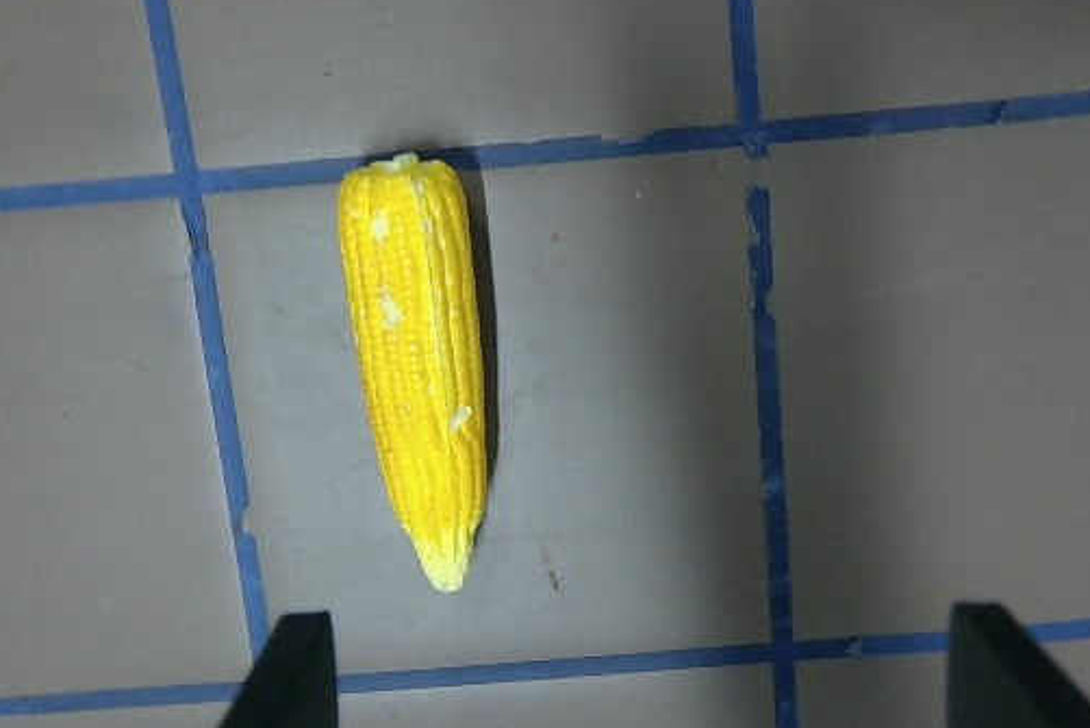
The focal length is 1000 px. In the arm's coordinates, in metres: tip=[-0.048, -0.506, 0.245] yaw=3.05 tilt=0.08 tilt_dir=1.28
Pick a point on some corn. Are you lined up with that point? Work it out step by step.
Corn: pixel (402, 211)
Going straight down, the gripper lands at: (594, 292)
Gap right in the image ≈ -0.071 m
Gap up in the image ≈ 0.041 m
Image right, in the arm's axes = (cos(yaw), sin(yaw)) = (cos(3.05), sin(3.05)) = (-0.996, 0.091)
Image up, in the arm's axes = (-sin(yaw), cos(yaw)) = (-0.091, -0.996)
Move = gap right × image right + gap up × image up = -0.071 × (-0.996, 0.091) + 0.041 × (-0.091, -0.996) = (0.067, -0.047) m
New position = tip + move = (-0.048, -0.506) + (0.067, -0.047) = (0.019, -0.553) m
Distance to move = √(0.067² + (-0.047)²) = 0.082 m
Lined up (within 0.02 m)? 0.082 ≥ 0.02, so no
